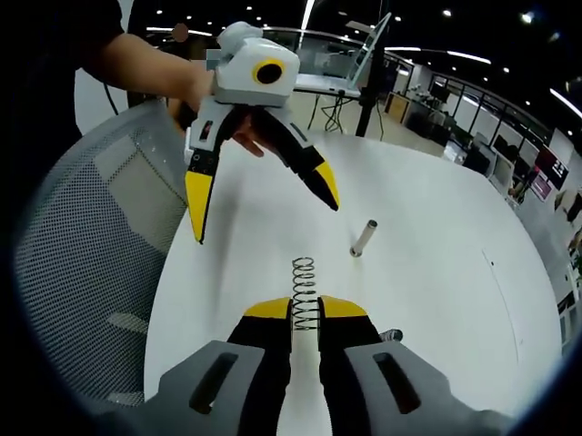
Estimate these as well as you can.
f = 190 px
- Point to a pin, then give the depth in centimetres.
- [364, 237], 21.6 cm
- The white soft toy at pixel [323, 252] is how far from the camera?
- No white soft toy in view, so I can't say.
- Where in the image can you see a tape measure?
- I can't tell, because I don't see any tape measure.
